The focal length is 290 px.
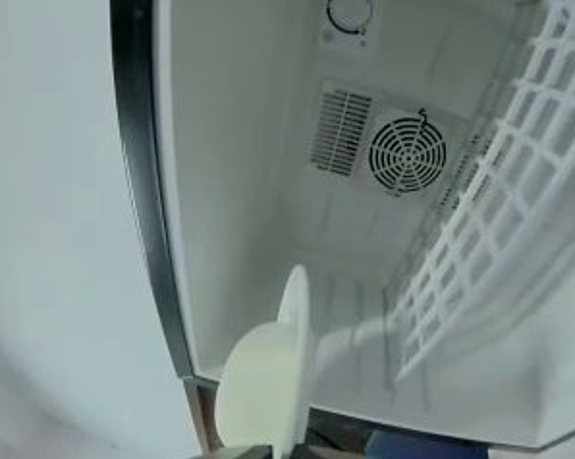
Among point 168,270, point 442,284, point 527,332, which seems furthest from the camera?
point 527,332

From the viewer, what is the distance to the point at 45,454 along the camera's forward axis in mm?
1590

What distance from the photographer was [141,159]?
12.7cm

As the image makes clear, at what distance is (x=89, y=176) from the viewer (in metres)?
0.483

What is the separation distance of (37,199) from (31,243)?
172mm

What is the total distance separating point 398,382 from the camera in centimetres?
26.4

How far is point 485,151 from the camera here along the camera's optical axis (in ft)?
0.727

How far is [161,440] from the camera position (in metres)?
1.409

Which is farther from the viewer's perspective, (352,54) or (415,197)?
(415,197)

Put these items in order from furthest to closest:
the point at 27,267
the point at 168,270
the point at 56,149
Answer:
1. the point at 27,267
2. the point at 56,149
3. the point at 168,270

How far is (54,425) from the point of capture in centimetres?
181.9

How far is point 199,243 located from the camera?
0.580ft

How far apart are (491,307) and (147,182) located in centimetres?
45.3

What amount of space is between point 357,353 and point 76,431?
2993mm

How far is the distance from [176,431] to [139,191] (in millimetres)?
1592

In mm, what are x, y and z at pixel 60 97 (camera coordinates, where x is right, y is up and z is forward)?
(-364, 238, 409)

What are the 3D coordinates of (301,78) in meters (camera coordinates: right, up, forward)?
(0.014, 0.148, 0.282)

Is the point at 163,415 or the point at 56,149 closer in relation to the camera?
the point at 56,149

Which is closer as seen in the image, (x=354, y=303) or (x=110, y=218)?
(x=354, y=303)

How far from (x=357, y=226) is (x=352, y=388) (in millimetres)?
190

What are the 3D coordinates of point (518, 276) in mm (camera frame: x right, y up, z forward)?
(312, -48, 335)

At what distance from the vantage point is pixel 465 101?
0.261 m

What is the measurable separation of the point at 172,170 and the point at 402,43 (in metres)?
0.242
